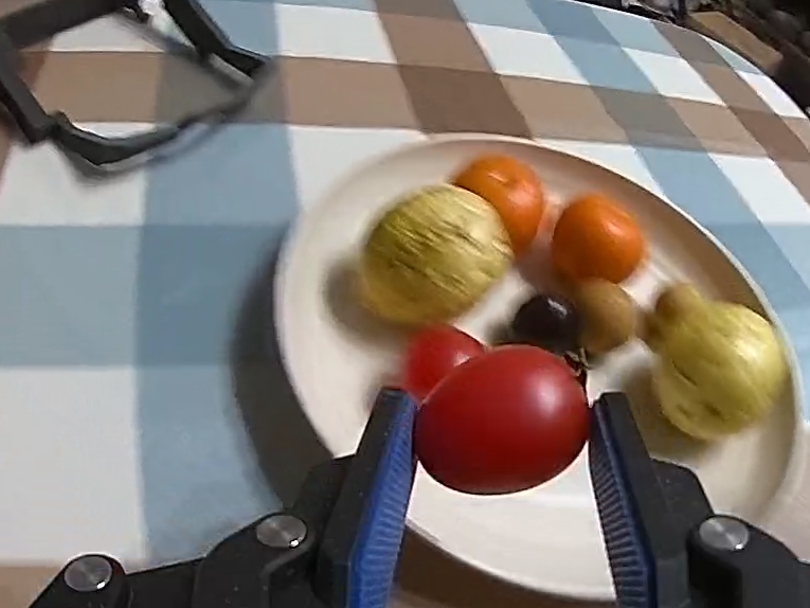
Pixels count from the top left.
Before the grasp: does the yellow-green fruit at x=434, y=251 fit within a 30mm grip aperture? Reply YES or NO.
NO
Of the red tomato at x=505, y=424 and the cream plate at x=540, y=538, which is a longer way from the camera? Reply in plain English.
Given the red tomato at x=505, y=424 and the cream plate at x=540, y=538, the farther one from the lens is the cream plate.
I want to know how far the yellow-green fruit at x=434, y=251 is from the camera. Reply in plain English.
The estimated depth of the yellow-green fruit at x=434, y=251 from the camera is 23.2cm.
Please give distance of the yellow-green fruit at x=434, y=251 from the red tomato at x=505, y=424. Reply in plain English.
Going straight from the yellow-green fruit at x=434, y=251 to the red tomato at x=505, y=424 covers 11.7cm.
